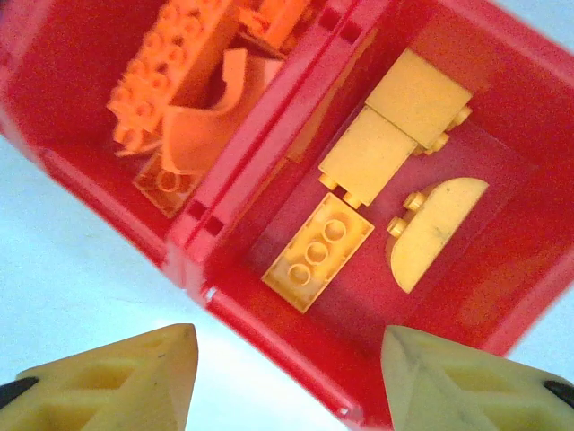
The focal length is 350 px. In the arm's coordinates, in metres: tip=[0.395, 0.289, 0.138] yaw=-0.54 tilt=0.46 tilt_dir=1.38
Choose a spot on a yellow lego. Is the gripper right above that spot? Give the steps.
Yellow lego: at (334, 231)
Spot straight below the gripper: (321, 268)
Error right in the image: about 0.007 m
Error up in the image: about 0.022 m
Image right, in the arm's axes = (cos(yaw), sin(yaw)) = (cos(-0.54), sin(-0.54)) = (0.858, -0.514)
Image up, in the arm's axes = (-sin(yaw), cos(yaw)) = (0.514, 0.858)
Move = error right * image right + error up * image up = 0.007 * (0.858, -0.514) + 0.022 * (0.514, 0.858) = (0.017, 0.015) m
Goal = tip + move = (0.395, 0.289) + (0.017, 0.015) = (0.412, 0.304) m
Length of the move = sqrt(0.017^2 + 0.015^2) = 0.023 m
Lined up (within 0.02 m)? 0.023 >= 0.02, so no
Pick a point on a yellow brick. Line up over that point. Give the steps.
Yellow brick: at (371, 150)
Spot straight below the gripper: (321, 268)
Error right in the image: about 0.026 m
Error up in the image: about 0.062 m
Image right, in the arm's axes = (cos(yaw), sin(yaw)) = (cos(-0.54), sin(-0.54)) = (0.858, -0.514)
Image up, in the arm's axes = (-sin(yaw), cos(yaw)) = (0.514, 0.858)
Move = error right * image right + error up * image up = 0.026 * (0.858, -0.514) + 0.062 * (0.514, 0.858) = (0.054, 0.040) m
Goal = tip + move = (0.395, 0.289) + (0.054, 0.040) = (0.449, 0.329) m
Length of the move = sqrt(0.054^2 + 0.040^2) = 0.067 m
Lined up before moving (within 0.02 m)? 0.067 >= 0.02, so no
